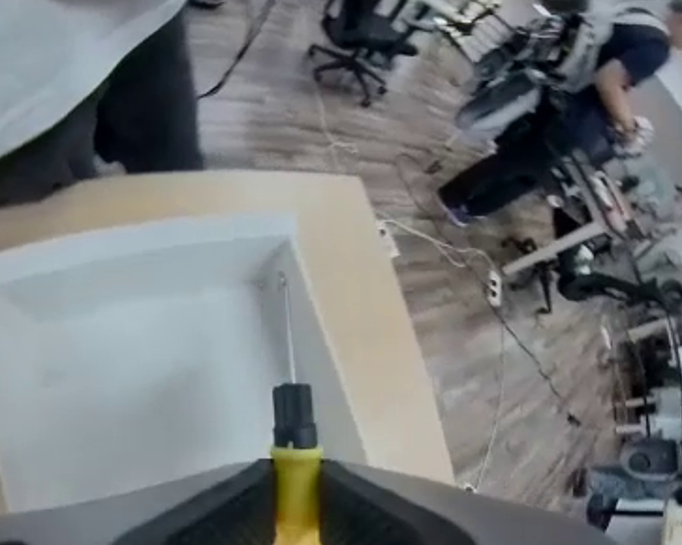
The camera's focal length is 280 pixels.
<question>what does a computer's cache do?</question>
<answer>It keeps frequently used data close by so it can be accessed faster.</answer>
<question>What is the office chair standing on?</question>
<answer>the wood-look floor</answer>
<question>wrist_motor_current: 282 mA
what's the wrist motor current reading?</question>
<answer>The wrist motor current is 282 mA.</answer>
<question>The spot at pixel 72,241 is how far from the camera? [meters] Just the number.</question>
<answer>0.11</answer>
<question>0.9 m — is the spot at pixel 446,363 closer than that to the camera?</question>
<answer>no</answer>
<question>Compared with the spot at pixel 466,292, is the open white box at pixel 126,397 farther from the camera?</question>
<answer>no</answer>
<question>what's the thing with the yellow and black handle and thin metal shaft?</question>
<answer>a screwdriver</answer>
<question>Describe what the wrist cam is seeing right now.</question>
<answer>A gripper holds a yellow and black screwdriver over an open white box on a light wood surface, with people, a chair and cables on the wood-look floor of a cluttered room behind.</answer>
